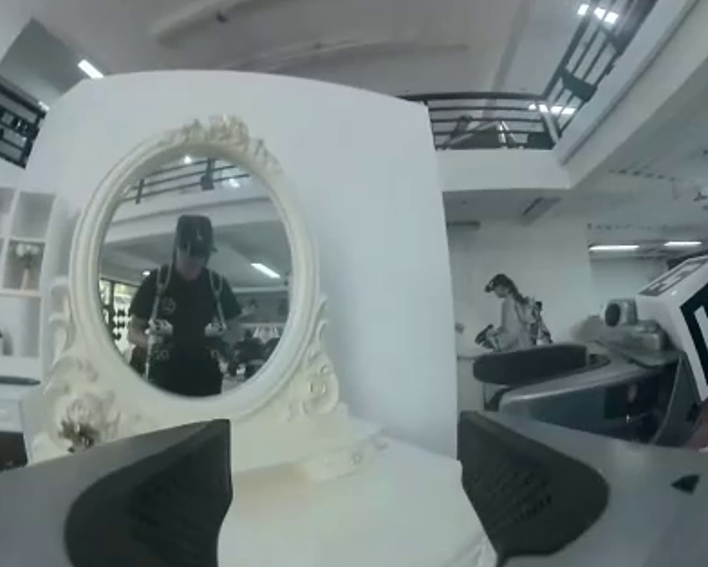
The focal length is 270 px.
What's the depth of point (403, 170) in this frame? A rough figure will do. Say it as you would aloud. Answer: One thousand thirty-eight millimetres.
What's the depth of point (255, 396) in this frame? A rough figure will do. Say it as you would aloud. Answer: Five hundred fifty-seven millimetres.
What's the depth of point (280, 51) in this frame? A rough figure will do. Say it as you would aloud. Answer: Three thousand eight hundred ninety-eight millimetres.
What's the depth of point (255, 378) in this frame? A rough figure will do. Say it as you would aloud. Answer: Five hundred eighty-nine millimetres.
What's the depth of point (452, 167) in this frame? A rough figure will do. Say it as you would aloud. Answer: Two thousand five hundred thirteen millimetres.
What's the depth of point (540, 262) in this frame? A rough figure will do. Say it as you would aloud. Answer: Three thousand five hundred forty-eight millimetres.
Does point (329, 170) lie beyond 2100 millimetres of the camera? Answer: No.
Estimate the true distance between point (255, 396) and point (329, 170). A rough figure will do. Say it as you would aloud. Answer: Eight hundred sixty-three millimetres.
